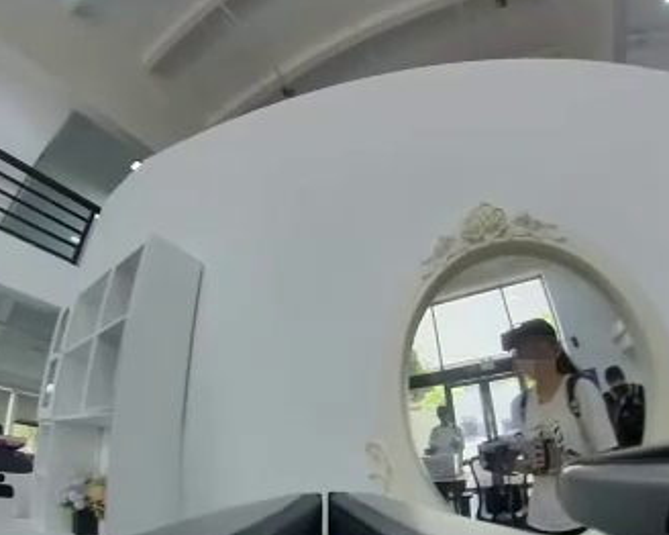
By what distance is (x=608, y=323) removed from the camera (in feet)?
1.527

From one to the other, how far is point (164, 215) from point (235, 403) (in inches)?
53.57

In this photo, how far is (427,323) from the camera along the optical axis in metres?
0.657

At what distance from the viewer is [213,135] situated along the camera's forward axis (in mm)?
1925

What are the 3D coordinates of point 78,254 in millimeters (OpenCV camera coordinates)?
(-2779, -275, 2803)

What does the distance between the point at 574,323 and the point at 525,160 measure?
42.0 cm

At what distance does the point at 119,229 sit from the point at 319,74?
3704mm

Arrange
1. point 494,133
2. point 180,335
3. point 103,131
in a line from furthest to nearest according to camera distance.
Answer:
point 103,131 > point 180,335 > point 494,133

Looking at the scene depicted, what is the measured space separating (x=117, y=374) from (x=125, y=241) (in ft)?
5.026

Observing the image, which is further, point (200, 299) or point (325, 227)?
point (200, 299)

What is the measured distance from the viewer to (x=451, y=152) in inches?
32.70

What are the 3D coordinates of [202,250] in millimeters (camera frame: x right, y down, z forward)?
(-551, -87, 1244)

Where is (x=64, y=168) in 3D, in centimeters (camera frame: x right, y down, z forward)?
(-337.0, -144.0, 316.4)

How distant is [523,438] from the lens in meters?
0.456

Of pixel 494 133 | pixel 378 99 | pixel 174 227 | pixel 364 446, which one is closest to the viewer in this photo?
pixel 364 446

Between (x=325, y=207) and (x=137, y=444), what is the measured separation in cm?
91.0

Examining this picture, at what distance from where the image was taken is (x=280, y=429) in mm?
654

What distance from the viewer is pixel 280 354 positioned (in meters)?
0.770

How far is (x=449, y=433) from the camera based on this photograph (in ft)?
1.700

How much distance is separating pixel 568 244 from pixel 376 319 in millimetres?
428

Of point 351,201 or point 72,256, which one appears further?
point 72,256

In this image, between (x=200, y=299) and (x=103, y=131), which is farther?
(x=103, y=131)

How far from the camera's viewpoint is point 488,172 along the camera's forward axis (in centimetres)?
73.6
